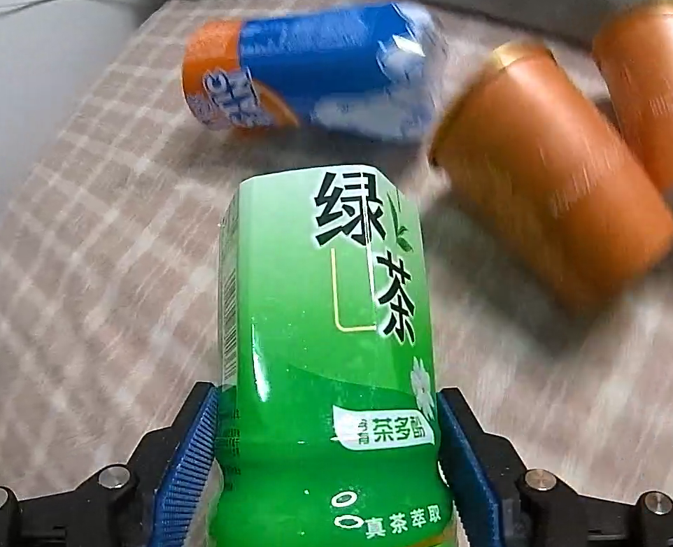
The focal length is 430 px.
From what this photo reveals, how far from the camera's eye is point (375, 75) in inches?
6.25

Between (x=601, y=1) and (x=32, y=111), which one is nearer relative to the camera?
(x=601, y=1)

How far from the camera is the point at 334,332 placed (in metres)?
0.09

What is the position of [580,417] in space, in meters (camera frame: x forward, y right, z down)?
(0.141, 0.095, 0.055)

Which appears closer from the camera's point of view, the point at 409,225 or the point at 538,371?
the point at 409,225

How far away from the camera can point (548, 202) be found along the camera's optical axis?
12.5 cm

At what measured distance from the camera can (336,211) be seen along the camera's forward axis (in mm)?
103

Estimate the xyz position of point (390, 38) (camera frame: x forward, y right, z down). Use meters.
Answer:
(0.153, 0.022, -0.094)

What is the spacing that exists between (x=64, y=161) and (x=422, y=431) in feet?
1.11

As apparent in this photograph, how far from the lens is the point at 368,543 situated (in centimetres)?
7.2

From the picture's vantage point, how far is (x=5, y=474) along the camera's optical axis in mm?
200

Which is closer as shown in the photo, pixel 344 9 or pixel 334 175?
pixel 334 175

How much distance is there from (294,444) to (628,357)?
141mm

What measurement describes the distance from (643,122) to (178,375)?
234mm

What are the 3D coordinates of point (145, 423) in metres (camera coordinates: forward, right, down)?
(0.187, -0.093, 0.073)

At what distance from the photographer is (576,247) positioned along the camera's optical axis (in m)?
0.12

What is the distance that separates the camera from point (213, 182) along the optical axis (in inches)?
9.06

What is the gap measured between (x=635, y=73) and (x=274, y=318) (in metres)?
0.17

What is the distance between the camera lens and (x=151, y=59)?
30.9cm

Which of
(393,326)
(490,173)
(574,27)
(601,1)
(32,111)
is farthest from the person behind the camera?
(32,111)

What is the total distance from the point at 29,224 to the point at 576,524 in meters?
0.37

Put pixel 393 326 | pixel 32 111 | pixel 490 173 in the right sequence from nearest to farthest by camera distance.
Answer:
pixel 393 326, pixel 490 173, pixel 32 111

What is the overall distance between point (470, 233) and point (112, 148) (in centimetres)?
25.1
